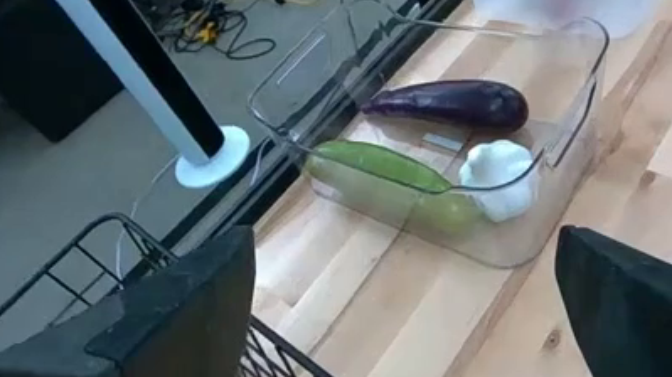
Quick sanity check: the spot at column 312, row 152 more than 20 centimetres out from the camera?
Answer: yes
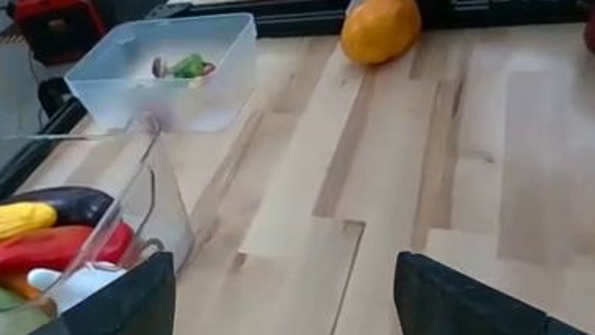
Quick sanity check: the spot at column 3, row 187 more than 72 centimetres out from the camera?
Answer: no
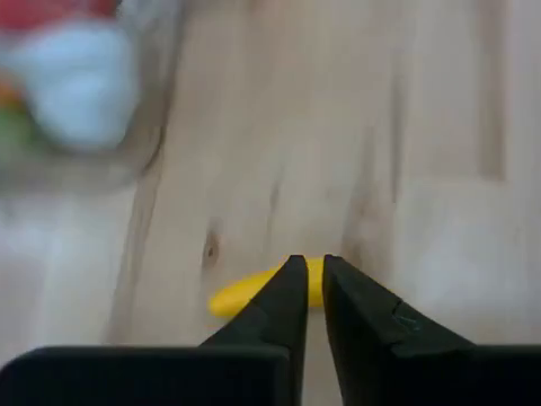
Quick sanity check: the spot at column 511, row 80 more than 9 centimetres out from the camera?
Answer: yes
